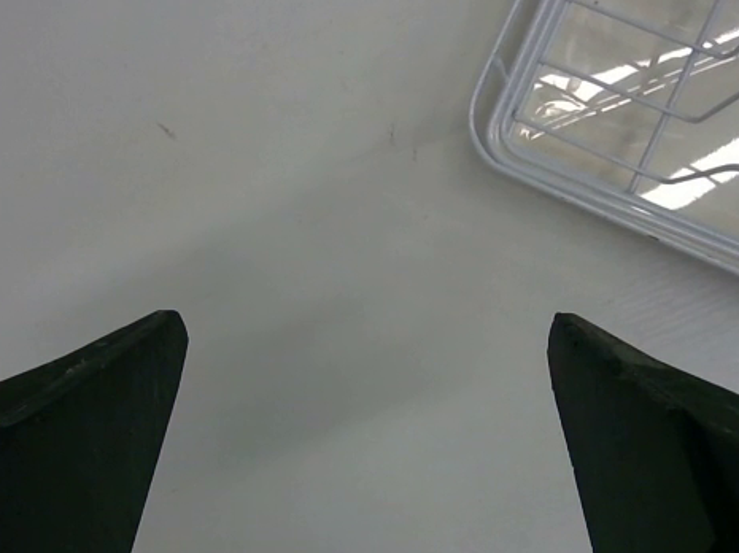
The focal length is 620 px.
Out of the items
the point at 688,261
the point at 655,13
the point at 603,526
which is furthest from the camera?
the point at 688,261

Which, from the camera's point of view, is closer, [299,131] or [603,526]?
[603,526]

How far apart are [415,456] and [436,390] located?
0.043m

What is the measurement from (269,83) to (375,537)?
276 mm

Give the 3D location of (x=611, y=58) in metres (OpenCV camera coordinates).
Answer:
(0.121, -0.110, 0.304)

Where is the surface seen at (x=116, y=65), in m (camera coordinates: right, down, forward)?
(-0.150, -0.125, 0.367)

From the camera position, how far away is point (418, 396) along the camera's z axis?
36.2 cm

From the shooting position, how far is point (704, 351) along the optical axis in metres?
0.332

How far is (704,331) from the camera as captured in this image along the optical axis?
33.0 cm

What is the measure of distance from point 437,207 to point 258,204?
10.5 centimetres

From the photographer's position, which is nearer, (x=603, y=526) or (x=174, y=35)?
(x=603, y=526)

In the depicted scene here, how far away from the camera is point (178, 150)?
36.8 centimetres

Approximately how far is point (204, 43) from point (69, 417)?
30.5 centimetres

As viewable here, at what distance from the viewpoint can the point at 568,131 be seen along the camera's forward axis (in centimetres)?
31.0

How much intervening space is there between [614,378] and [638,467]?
0.015m

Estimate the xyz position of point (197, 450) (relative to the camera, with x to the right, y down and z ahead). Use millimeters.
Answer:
(-106, 108, 391)

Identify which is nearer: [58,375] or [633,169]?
[58,375]

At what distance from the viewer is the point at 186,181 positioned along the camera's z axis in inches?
14.55

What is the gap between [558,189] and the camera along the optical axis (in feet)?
1.035

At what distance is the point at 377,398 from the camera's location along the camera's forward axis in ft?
1.204

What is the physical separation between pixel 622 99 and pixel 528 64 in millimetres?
50

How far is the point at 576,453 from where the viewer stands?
128 millimetres

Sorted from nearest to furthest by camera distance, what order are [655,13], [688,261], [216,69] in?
[655,13]
[688,261]
[216,69]
